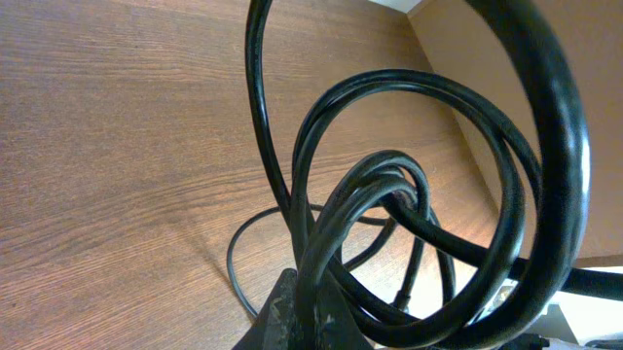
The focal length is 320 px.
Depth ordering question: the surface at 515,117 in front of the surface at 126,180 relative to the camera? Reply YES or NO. NO
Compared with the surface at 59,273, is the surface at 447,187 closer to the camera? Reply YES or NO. NO
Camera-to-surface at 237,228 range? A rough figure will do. Approx. 38 centimeters
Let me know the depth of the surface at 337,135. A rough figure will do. Approx. 56 centimeters
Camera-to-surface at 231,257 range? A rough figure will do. Approx. 36 centimeters
